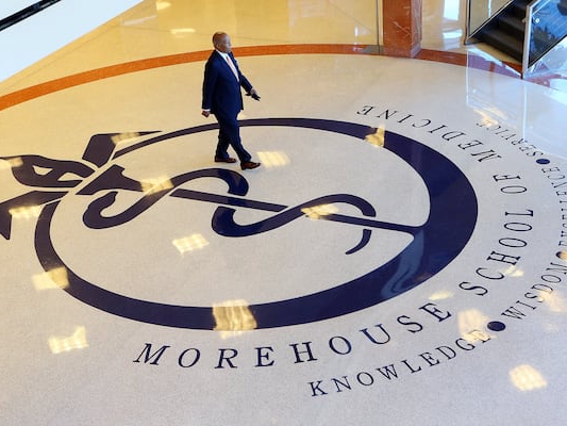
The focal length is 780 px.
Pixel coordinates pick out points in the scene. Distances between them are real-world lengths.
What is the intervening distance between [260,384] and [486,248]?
239 cm

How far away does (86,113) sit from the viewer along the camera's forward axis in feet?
32.0

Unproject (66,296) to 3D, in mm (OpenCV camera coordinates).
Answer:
(-1771, 682, 6368)

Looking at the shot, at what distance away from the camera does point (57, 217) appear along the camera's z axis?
7.54 metres

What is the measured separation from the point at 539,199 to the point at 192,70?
557 centimetres

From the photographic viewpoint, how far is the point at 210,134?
896cm

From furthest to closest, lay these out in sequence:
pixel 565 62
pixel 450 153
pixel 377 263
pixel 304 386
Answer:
pixel 565 62, pixel 450 153, pixel 377 263, pixel 304 386

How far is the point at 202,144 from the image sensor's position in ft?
28.7

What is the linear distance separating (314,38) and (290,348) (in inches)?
278

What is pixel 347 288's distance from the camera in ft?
20.2

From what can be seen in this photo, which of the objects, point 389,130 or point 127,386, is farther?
point 389,130

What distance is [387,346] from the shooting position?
5.51 metres

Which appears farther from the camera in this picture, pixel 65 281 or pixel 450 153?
pixel 450 153

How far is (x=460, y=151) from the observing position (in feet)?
26.5

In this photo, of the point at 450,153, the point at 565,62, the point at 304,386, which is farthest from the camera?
the point at 565,62

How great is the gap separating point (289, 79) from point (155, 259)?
4248 millimetres

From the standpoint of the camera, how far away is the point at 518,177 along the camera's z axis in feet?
24.6

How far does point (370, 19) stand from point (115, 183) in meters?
5.93

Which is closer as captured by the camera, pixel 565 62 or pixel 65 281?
pixel 65 281

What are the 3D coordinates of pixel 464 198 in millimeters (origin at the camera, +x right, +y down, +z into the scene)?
(1689, -134, 7255)

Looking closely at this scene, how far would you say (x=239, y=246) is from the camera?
685 cm

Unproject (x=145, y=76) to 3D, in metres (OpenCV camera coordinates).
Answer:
(-1.92, -1.90, 10.81)

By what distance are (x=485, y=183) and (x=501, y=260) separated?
1330 millimetres
